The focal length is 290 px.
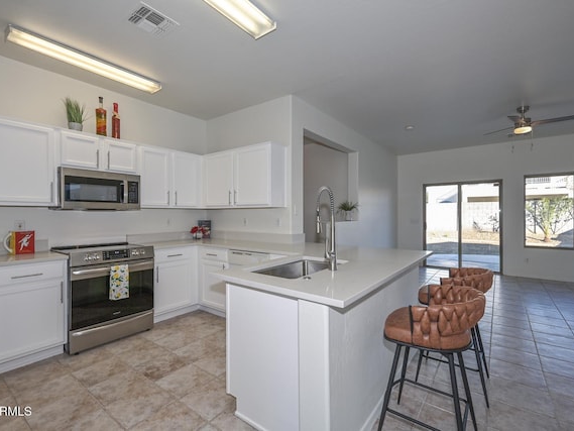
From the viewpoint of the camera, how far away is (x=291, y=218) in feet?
12.3

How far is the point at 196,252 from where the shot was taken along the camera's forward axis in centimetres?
372

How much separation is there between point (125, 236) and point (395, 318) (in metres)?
3.31

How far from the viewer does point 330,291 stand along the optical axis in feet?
4.71

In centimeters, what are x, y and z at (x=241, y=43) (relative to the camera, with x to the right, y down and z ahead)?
(-41, -154, 256)

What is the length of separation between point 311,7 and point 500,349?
3540mm

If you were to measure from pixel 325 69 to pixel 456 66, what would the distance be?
136cm

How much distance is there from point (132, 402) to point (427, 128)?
18.5 ft

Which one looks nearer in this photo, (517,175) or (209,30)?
(209,30)

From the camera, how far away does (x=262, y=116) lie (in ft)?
12.9

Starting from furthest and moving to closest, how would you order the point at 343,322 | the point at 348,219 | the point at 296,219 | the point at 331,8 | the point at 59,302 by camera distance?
the point at 348,219, the point at 296,219, the point at 59,302, the point at 331,8, the point at 343,322

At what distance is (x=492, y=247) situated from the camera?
6501 millimetres

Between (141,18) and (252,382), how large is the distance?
8.99ft

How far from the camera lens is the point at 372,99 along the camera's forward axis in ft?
12.6

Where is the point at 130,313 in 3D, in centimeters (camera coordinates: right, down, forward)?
(-165, 103, 298)

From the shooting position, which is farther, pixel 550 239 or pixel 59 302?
pixel 550 239

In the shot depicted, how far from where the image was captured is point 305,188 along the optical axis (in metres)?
6.53

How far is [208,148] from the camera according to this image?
15.2ft

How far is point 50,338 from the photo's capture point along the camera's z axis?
250 centimetres

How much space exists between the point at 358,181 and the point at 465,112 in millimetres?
1956

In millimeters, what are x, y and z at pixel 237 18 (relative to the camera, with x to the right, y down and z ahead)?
(-364, -1441, 2091)

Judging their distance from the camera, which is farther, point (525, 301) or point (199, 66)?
point (525, 301)

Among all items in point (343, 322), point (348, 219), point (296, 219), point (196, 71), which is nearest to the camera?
point (343, 322)
